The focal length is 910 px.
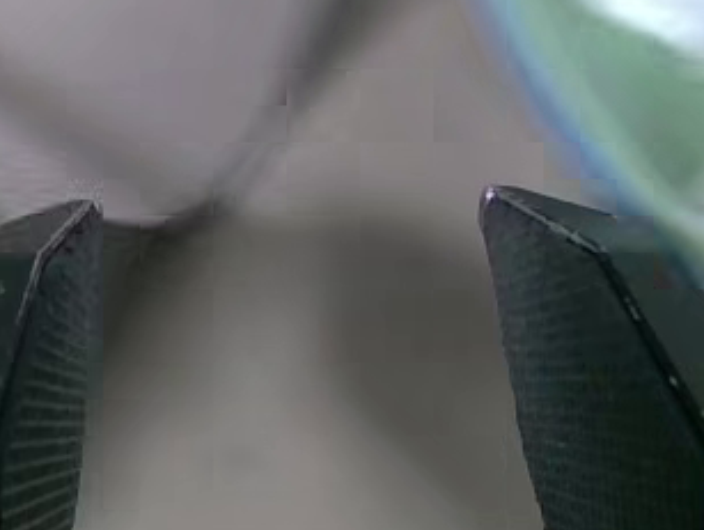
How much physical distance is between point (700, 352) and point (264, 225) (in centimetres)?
7.4

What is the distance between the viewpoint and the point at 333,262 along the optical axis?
0.426 feet

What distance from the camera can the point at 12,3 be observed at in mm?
148

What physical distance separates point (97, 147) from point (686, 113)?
3.31 inches

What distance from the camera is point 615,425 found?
0.246 ft

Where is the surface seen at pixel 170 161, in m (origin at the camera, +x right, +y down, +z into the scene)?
(-0.028, -0.016, 0.137)

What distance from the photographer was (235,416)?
0.12m

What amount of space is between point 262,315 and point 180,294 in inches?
0.51

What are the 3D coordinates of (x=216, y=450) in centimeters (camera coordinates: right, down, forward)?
(-1.8, 2.5, 12.4)

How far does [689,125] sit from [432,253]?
0.04 m

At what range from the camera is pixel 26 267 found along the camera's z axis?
7.3 cm

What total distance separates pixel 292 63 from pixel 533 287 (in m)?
0.06

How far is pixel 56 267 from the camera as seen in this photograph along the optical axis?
77mm

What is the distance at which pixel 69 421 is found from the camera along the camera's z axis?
82 mm

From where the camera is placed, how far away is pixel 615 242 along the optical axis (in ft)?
0.26

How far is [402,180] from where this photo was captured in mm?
131

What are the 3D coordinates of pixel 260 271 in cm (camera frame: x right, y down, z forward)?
(-1.3, 0.1, 13.1)
